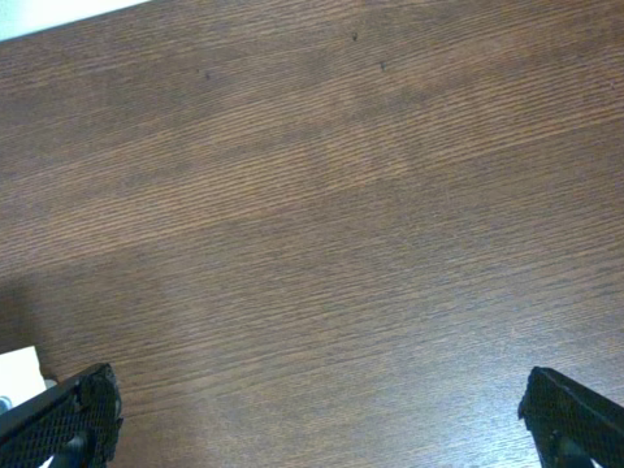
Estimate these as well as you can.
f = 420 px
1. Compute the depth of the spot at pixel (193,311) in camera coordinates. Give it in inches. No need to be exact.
It's 10 inches away.
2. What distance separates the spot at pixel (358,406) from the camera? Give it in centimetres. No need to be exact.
Roughly 26 centimetres from the viewpoint.
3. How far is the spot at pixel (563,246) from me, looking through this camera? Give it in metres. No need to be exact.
It's about 0.26 metres away.
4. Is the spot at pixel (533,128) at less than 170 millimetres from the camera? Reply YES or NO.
NO.
